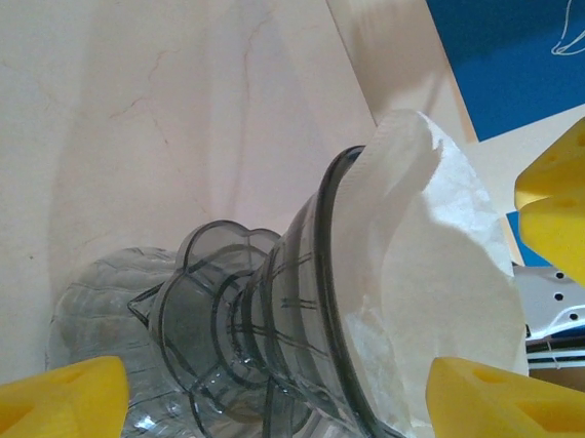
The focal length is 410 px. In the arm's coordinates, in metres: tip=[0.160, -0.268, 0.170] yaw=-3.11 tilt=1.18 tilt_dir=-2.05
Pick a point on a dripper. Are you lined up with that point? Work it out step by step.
Dripper: at (297, 279)
Going straight down, the gripper lands at: (17, 408)
Error right in the image ≈ 0.006 m
Error up in the image ≈ 0.026 m
Image right, in the arm's axes = (cos(yaw), sin(yaw)) = (cos(-3.11), sin(-3.11)) = (-1.000, -0.032)
Image up, in the arm's axes = (-sin(yaw), cos(yaw)) = (0.032, -1.000)
Move = error right × image right + error up × image up = 0.006 × (-1.000, -0.032) + 0.026 × (0.032, -1.000) = (-0.005, -0.026) m
New position = tip + move = (0.160, -0.268) + (-0.005, -0.026) = (0.155, -0.294) m
Length of the move = √((-0.005)² + (-0.026)²) = 0.026 m
Lined up (within 0.02 m)? 0.026 ≥ 0.02, so no
